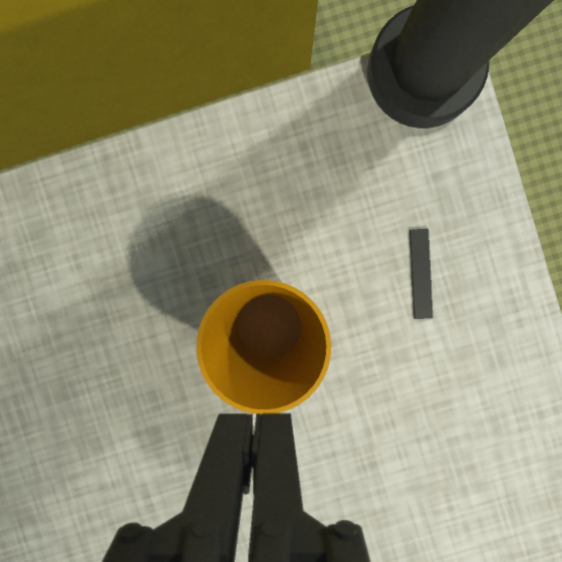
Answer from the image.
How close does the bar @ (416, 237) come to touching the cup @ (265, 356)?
8.7 cm
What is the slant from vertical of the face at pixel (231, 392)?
7 degrees
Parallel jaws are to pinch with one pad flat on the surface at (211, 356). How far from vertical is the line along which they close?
83 degrees
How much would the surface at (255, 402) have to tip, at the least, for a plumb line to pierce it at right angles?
83 degrees
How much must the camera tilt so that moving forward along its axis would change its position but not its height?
88 degrees
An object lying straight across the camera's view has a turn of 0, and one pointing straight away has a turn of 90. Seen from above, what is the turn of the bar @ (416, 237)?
87 degrees
